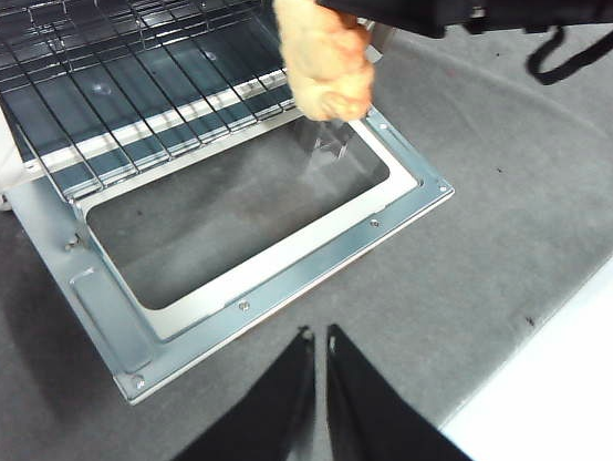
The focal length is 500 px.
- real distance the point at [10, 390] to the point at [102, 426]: 0.059m.
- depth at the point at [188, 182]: 0.415m.
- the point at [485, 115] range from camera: 0.543m.
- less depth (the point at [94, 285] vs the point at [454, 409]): The point at [94, 285].
